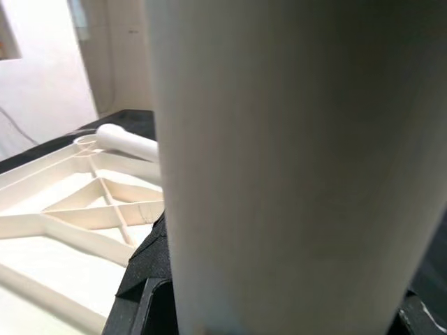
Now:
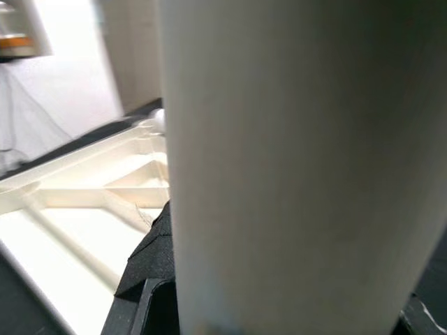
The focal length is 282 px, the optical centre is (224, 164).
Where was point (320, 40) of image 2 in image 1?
out of view
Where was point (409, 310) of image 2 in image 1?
on the gripper
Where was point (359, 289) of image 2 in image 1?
out of view
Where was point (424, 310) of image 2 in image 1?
on the gripper
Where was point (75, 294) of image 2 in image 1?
out of view
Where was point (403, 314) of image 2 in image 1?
on the gripper
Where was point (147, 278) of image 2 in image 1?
on the gripper
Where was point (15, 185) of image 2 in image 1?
out of view
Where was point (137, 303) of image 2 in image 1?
on the gripper
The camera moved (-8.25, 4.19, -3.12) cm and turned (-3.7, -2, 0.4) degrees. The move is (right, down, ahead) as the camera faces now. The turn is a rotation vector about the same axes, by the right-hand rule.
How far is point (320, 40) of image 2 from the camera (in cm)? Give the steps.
Same point in image 1: out of view, so can't triangulate
Depth ≈ 3.6 cm
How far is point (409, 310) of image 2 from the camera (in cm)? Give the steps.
Same point in image 1: it moves with the camera, so can't triangulate
Depth ≈ 6.3 cm
